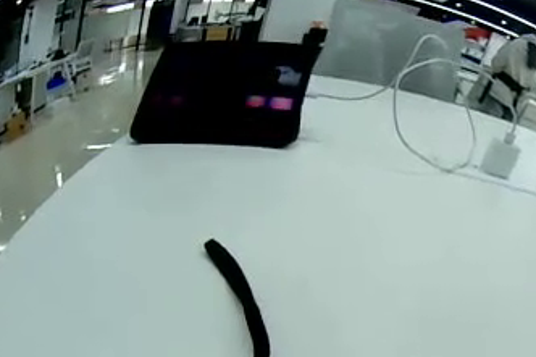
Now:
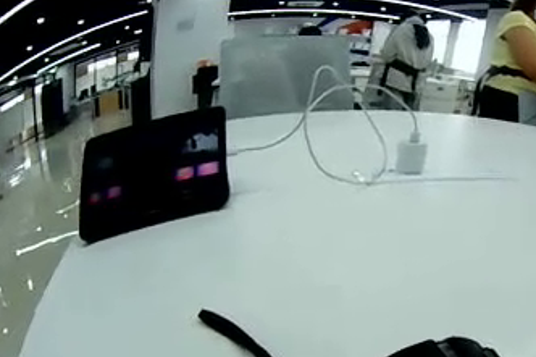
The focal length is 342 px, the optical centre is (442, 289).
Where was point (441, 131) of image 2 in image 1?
out of view
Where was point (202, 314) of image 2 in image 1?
[209, 243]
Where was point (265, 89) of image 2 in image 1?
[369, 58]
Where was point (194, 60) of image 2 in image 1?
[308, 19]
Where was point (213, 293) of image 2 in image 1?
[235, 227]
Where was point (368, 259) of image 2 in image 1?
[421, 246]
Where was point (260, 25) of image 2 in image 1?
[382, 3]
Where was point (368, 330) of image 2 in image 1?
[392, 325]
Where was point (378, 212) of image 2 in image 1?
[448, 202]
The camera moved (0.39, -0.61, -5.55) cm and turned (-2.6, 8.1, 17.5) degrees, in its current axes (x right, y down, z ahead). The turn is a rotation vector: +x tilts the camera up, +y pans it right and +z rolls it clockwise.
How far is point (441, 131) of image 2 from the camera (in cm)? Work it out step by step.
Match in image 1: out of view, so can't triangulate
Depth by eye ≈ 87.3 cm
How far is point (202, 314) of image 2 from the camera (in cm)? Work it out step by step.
Match in image 1: (209, 243)
Lens distortion: too large to triangulate
Depth by eye ≈ 22.8 cm
